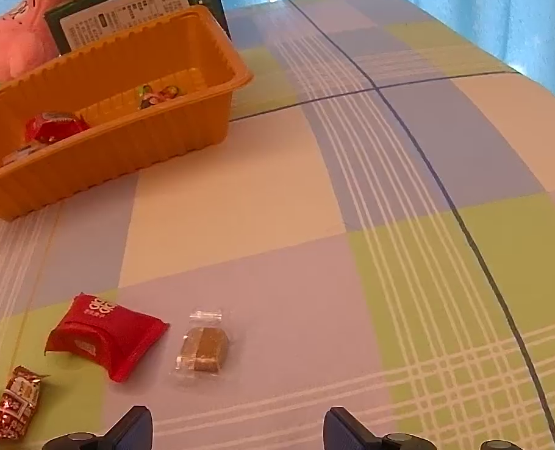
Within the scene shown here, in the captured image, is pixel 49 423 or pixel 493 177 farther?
pixel 493 177

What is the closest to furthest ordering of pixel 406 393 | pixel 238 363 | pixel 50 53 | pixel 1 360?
pixel 406 393, pixel 238 363, pixel 1 360, pixel 50 53

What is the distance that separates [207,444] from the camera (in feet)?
0.615

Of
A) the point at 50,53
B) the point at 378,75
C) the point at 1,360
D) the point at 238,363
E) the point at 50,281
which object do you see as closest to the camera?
the point at 238,363

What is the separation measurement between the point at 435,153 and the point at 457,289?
126 millimetres

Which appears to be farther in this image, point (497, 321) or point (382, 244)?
point (382, 244)

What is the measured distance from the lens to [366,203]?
0.949 ft

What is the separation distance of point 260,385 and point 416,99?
0.286m

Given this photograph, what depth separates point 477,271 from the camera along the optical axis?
0.236m

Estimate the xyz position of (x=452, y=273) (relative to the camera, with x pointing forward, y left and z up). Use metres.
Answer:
(0.237, -0.096, -0.024)

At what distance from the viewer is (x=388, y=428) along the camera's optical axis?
18.0cm

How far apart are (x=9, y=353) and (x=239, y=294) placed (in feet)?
0.505

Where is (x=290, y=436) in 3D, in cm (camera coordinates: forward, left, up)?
(18.5, -0.7, -9.2)

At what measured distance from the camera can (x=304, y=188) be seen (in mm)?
310

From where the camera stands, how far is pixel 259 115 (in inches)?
15.58

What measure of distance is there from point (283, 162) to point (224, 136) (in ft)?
0.211

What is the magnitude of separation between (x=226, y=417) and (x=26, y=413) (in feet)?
0.365

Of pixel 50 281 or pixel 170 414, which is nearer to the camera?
pixel 170 414

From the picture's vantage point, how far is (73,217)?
1.103 ft

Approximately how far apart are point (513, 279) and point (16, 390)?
0.280 meters

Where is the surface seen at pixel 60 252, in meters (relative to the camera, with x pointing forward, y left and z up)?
(0.308, 0.159, -0.016)

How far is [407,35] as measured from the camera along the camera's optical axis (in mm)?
495

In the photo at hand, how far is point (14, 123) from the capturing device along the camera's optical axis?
0.444m
